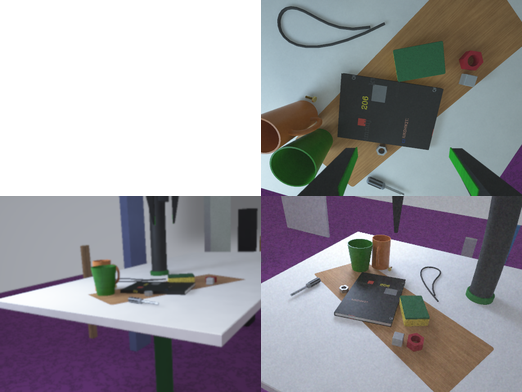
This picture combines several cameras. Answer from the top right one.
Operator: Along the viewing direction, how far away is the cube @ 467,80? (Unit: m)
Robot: 0.288 m
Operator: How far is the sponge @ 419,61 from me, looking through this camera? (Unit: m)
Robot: 0.273 m
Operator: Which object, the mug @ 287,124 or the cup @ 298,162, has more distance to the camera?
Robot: The cup
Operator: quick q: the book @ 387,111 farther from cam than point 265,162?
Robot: Nope
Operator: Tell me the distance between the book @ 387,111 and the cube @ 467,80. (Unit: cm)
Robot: 19.3 cm
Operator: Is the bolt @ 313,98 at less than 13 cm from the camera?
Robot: Nope
